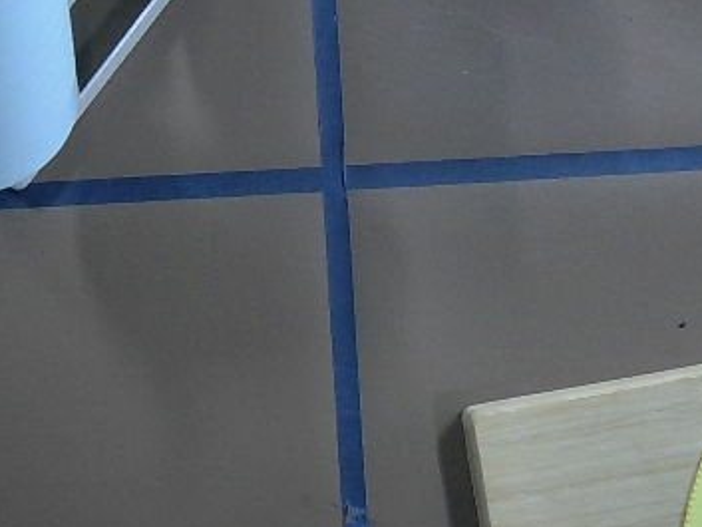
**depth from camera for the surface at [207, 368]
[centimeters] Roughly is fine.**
36 centimeters.

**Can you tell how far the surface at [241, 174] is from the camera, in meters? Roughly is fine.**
0.37 meters.

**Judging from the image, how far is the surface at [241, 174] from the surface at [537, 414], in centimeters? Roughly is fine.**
15 centimeters.

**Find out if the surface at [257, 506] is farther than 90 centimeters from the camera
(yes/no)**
No.

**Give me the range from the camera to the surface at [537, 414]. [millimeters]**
364 millimeters.

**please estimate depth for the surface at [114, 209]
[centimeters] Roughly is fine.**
36 centimeters.

